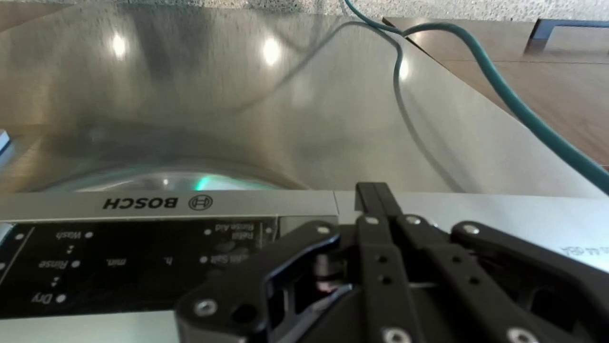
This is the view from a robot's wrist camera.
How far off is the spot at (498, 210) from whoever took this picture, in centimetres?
19.8 cm.
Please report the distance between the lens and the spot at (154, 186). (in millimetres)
215 mm.
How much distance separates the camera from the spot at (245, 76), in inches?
15.5 in.
